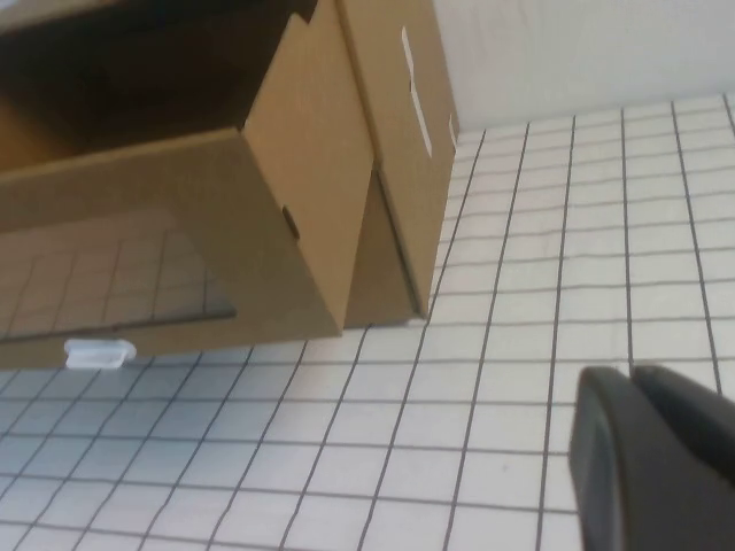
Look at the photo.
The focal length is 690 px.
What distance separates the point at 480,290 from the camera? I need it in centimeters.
54.8
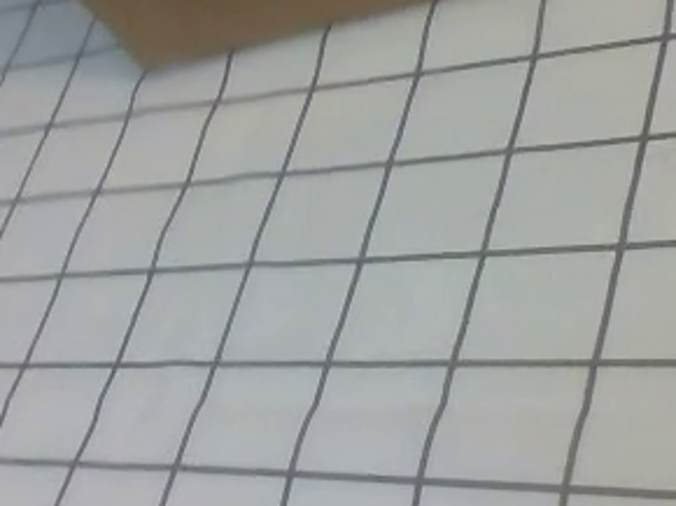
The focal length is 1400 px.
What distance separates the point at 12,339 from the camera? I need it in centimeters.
56.1
